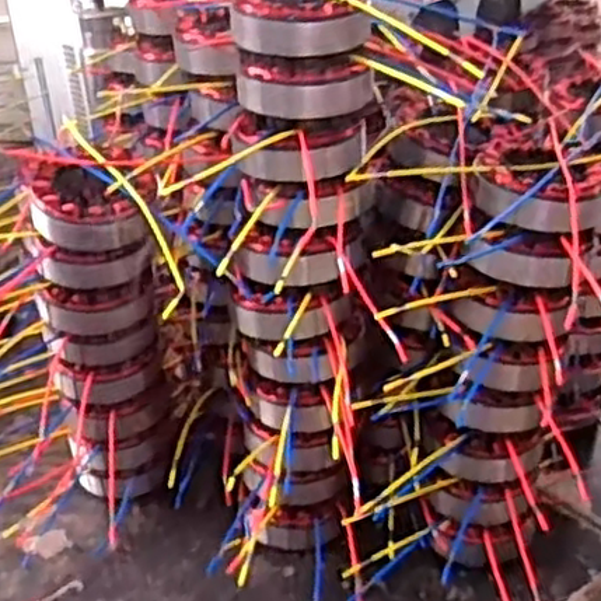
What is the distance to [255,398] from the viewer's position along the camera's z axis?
0.672 m

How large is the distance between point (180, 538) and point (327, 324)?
0.245 meters

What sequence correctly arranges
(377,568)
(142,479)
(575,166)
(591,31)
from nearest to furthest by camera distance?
1. (575,166)
2. (377,568)
3. (142,479)
4. (591,31)

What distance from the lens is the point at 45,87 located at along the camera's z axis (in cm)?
121.9

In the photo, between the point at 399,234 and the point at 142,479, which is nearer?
the point at 399,234

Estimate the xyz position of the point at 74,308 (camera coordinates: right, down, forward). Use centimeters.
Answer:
(-15.9, 0.6, 65.0)

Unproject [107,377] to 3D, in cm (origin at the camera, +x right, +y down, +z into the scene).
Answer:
(-14.6, 5.8, 69.6)

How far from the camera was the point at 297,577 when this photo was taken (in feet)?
2.301

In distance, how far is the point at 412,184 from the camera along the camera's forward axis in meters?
0.658

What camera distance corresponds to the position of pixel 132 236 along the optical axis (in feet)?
2.036

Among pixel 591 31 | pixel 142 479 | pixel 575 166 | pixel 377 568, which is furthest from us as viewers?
pixel 591 31

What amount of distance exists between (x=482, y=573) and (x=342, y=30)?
401 mm

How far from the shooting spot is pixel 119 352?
696 millimetres

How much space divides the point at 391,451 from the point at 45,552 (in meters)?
0.290

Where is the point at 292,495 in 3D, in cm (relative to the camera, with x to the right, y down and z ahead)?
(-0.7, 15.2, 72.0)

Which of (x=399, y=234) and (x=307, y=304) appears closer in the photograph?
(x=307, y=304)

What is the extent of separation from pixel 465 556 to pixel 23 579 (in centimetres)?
33.8

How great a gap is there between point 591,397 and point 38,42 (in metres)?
0.820

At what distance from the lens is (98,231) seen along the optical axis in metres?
0.615

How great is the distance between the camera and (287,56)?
0.557 meters

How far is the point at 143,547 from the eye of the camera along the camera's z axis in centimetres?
73.9

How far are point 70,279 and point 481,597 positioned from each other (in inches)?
14.62

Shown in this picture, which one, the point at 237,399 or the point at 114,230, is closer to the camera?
the point at 114,230
